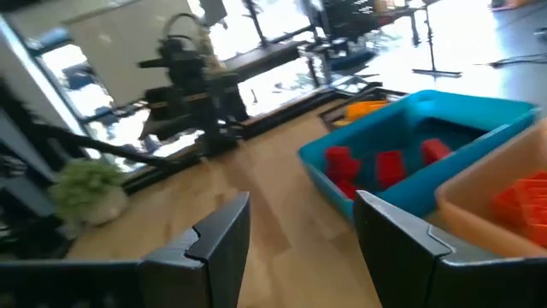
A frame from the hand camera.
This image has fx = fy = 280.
How far into the scene is point (x=520, y=120), counting from the camera?
A. 31.0 centimeters
B. 14.5 centimeters
A. 31.0 centimeters
Any idea how far point (x=120, y=95) is from point (x=366, y=51)?
A. 125.5 centimeters
B. 272.8 centimeters
B. 272.8 centimeters
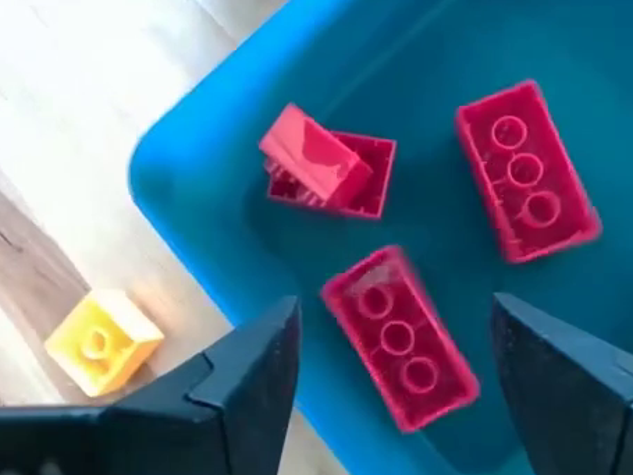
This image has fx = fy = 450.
How far into the scene is point (x=27, y=374), counting from the camera?
A. 11.1 centimeters
B. 23.5 centimeters
B. 23.5 centimeters
Any idea how far point (x=543, y=316) is from point (x=111, y=393)?
A. 20.5 centimeters
B. 36.8 centimeters
A. 20.5 centimeters
